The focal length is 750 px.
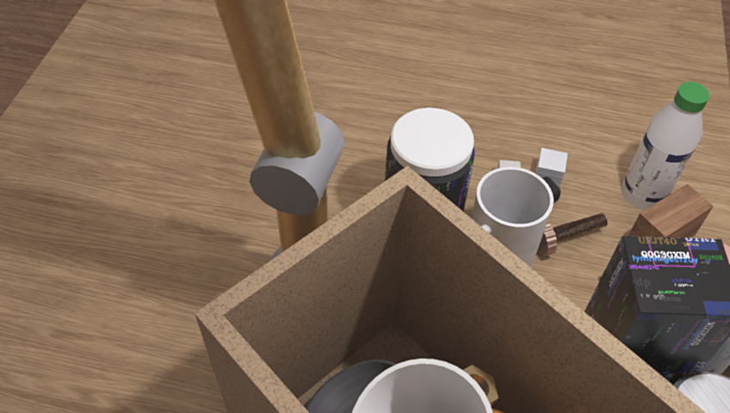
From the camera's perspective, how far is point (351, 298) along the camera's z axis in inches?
25.25

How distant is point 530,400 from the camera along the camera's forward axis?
614 mm

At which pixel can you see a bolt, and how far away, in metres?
[568, 231], 0.795 metres

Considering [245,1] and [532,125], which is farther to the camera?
[532,125]

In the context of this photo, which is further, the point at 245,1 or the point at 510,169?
the point at 510,169

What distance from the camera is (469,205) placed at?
84.5cm

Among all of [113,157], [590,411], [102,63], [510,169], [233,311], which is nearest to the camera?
[233,311]

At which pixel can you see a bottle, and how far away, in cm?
(666, 147), 76.7 cm

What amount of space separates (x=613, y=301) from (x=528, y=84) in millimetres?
436

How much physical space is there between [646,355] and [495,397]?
0.128 m

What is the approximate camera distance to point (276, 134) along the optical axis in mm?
568

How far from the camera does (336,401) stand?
0.673 metres

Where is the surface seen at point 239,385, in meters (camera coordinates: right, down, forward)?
(-0.087, 0.125, 0.522)

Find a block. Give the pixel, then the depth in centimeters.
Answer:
(552,165), 84.4 centimeters

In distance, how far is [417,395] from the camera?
49.1 cm

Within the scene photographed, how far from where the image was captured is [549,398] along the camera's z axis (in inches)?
23.14

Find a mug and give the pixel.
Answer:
(514, 206)

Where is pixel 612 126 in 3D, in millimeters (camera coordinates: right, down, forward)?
(305, -98, 923)

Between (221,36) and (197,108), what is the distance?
0.453ft

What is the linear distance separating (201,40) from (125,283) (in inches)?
15.16

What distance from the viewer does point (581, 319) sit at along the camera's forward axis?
0.509m
